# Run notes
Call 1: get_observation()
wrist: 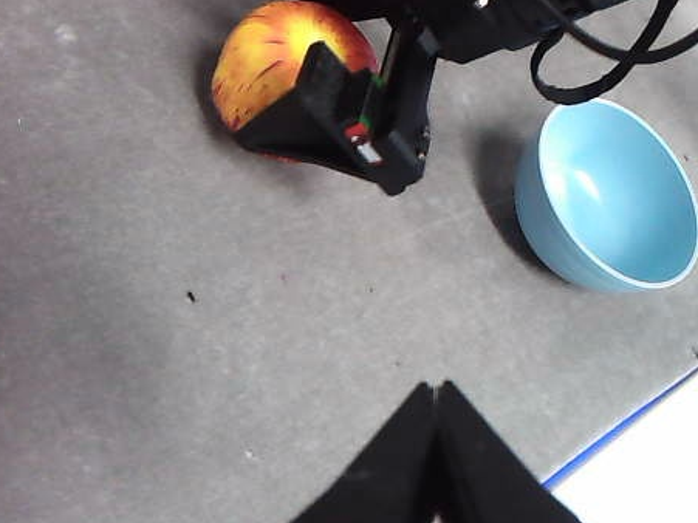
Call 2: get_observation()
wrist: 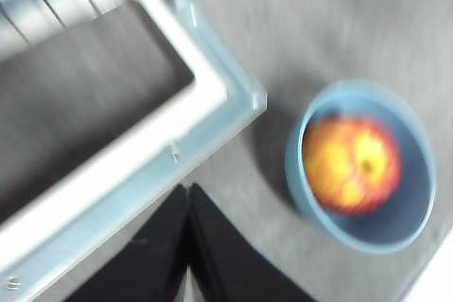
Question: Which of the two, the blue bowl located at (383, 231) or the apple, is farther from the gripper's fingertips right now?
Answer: The blue bowl.

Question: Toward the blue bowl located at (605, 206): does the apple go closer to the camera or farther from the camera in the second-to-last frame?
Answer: Farther.

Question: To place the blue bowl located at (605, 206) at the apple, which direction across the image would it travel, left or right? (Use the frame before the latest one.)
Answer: Left.

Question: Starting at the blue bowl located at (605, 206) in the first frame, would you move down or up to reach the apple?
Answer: Up.

